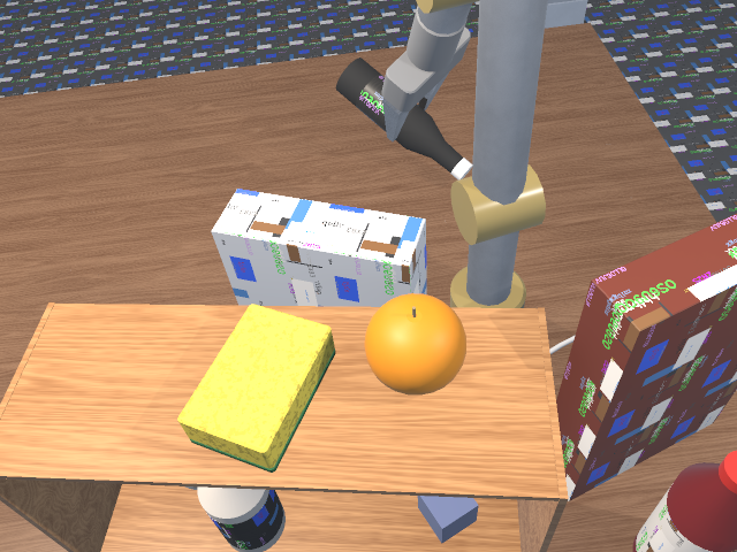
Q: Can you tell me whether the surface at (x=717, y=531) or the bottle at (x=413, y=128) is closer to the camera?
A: The surface at (x=717, y=531).
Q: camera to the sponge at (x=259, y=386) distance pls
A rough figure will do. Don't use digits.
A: Four hundred eighty-six millimetres.
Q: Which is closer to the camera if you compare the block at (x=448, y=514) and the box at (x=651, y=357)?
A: The box.
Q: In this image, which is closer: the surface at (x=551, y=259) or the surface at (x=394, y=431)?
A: The surface at (x=394, y=431).
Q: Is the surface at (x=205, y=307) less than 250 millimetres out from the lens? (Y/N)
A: N.
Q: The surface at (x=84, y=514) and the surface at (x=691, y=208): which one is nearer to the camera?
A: The surface at (x=84, y=514).
